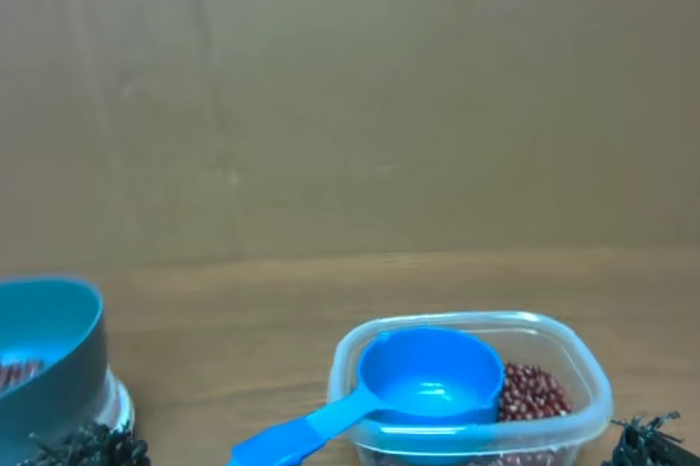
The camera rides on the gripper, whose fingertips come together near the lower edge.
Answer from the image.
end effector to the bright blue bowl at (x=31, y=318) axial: 0.25 metres
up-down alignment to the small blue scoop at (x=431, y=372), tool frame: down by 0.13 metres
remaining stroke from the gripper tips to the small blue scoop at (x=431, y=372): 0.20 metres
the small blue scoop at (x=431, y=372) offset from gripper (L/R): right by 0.04 metres
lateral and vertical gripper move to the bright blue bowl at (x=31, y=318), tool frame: left by 0.26 metres, down by 0.12 metres
